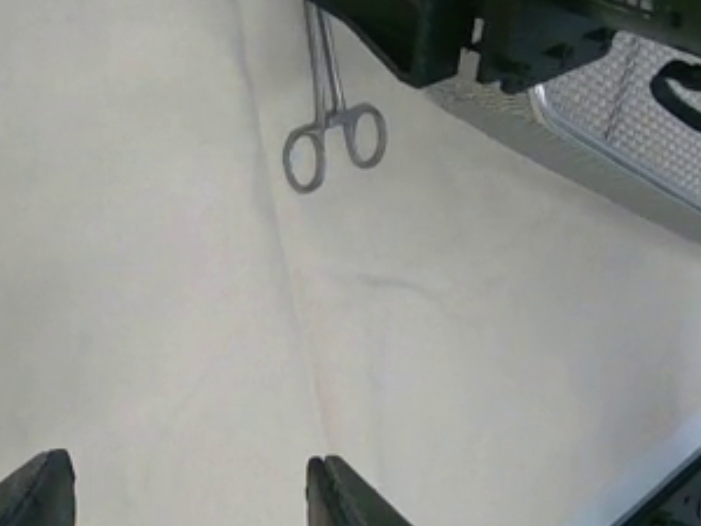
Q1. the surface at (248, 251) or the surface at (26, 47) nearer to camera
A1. The surface at (26, 47).

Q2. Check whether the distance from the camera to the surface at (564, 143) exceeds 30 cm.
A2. Yes.

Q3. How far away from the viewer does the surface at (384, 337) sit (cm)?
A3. 42.5 cm.

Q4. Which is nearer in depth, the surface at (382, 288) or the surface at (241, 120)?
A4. The surface at (241, 120).

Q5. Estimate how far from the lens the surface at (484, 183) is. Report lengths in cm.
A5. 46.0 cm.

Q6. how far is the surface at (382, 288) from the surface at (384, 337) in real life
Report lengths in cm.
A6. 2.3 cm.

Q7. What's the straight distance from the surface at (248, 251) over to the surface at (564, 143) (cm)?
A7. 14.1 cm.

